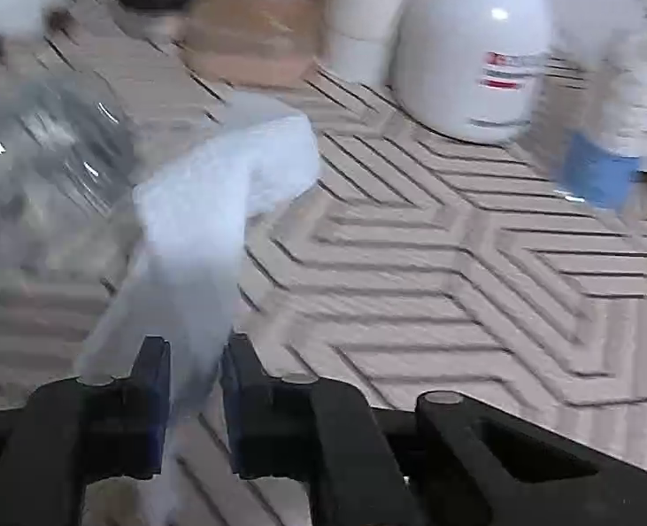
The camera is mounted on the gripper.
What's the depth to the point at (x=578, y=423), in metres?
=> approx. 0.205 metres
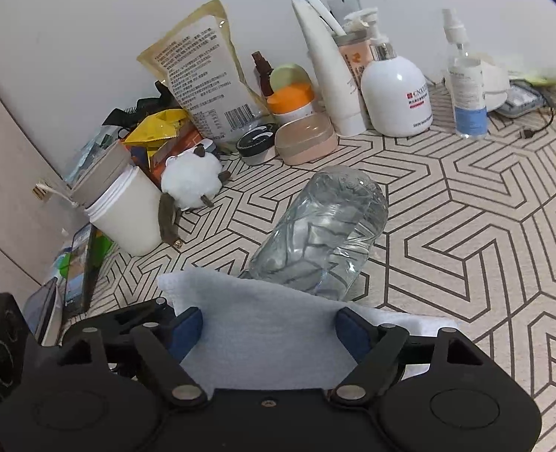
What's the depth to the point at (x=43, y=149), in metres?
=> approx. 0.714 metres
